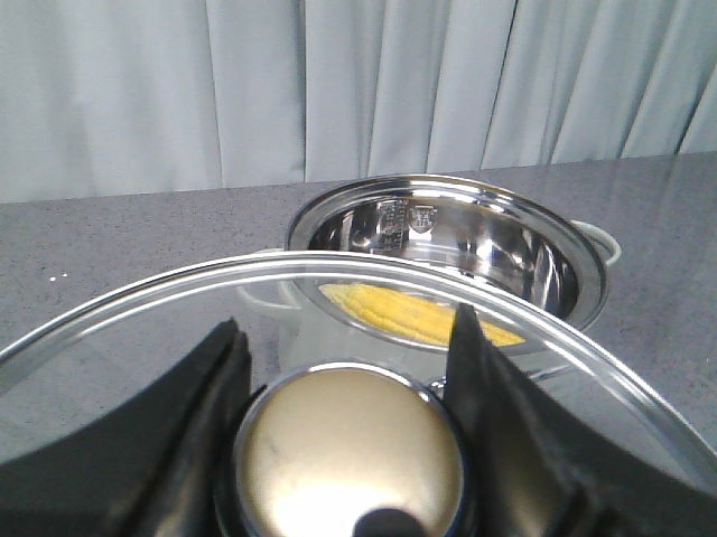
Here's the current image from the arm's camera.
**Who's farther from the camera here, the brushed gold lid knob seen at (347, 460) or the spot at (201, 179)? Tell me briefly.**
The spot at (201, 179), I'd say.

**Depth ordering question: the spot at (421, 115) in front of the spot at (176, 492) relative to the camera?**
No.

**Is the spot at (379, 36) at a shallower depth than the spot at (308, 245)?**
No.

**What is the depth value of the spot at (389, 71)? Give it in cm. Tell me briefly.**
73.5 cm, roughly.

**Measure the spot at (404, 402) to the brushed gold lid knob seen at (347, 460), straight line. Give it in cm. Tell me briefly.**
Somewhere around 1.6 cm.

